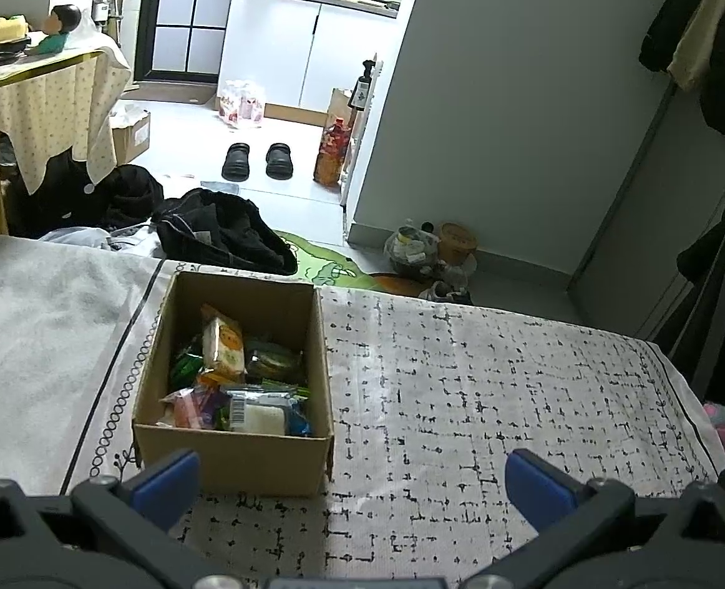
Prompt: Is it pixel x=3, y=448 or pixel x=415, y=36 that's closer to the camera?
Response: pixel x=3, y=448

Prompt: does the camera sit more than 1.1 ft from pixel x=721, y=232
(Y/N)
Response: Y

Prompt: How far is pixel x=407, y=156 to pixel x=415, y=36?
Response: 1.3 ft

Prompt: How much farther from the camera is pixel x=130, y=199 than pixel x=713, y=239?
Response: 1.9 ft

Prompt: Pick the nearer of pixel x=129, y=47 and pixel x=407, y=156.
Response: pixel x=407, y=156

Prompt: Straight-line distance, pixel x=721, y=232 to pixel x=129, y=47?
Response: 10.8 ft

